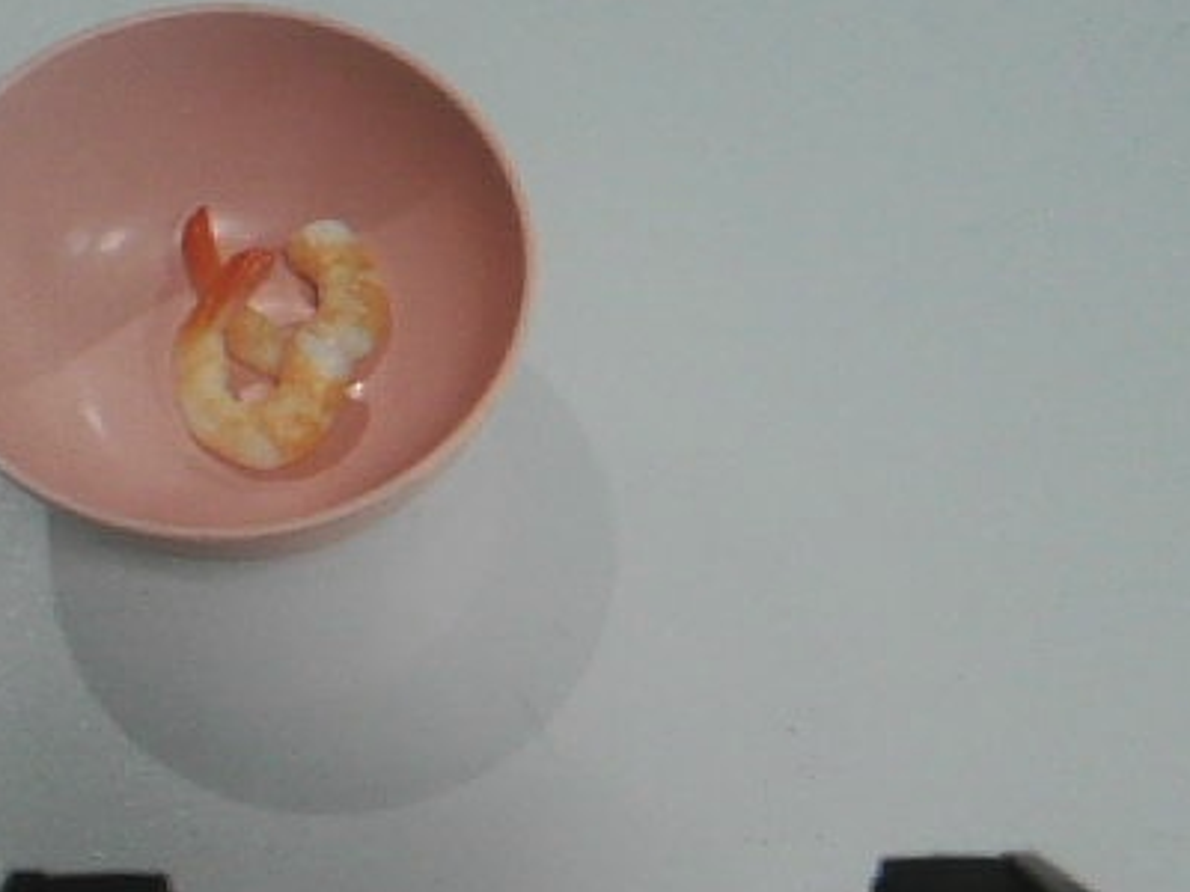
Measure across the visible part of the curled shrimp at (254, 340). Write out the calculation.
Real size ≈ 4.9 cm
Edge pixels: (177, 336), (376, 348)
Apparent size = √((376 - 177)² + (348 - 336)²) = 199 px
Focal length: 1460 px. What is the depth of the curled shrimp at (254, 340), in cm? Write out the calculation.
Distance = focal length · real size / apparent size = 1460 · 4.9 / 199 = 35.9 cm
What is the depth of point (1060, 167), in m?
0.416
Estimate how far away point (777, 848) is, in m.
0.339
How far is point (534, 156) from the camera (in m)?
0.406
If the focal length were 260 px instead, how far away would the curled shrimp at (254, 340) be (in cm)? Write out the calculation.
Distance = focal length · real size / apparent size = 260 · 4.9 / 199 = 6.4 cm
